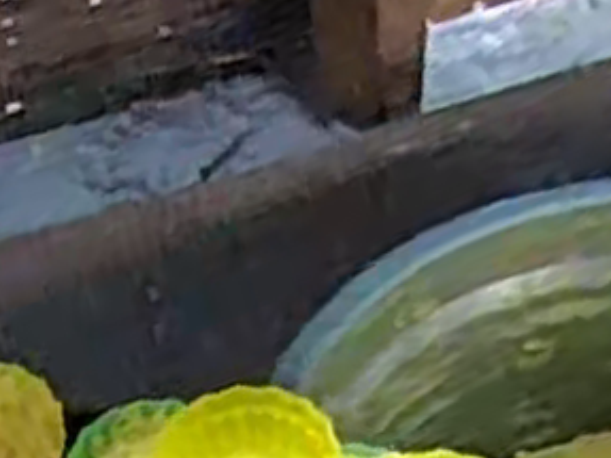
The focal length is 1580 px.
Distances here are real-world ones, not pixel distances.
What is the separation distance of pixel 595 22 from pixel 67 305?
364 millimetres

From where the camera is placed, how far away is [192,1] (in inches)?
33.72

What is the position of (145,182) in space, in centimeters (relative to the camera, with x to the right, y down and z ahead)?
(-8.6, -2.5, 84.3)

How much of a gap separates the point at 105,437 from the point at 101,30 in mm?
351

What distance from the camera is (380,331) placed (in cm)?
70.5

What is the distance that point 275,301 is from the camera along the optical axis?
32.40 inches

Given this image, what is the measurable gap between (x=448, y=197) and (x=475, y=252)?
4.17 inches

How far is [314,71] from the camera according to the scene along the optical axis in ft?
2.873

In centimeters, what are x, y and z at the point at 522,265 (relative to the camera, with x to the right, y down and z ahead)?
(9.9, 1.7, 73.3)

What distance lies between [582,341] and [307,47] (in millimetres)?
220

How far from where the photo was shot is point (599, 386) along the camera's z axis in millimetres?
815

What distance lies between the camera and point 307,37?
87.4cm

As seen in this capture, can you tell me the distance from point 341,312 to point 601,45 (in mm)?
323

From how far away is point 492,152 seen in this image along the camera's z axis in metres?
0.808

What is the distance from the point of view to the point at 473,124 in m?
0.801

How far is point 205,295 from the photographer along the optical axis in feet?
2.686

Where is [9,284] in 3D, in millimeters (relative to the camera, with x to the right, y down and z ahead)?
(-150, 28, 790)

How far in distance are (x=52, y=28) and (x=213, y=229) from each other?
0.453 ft
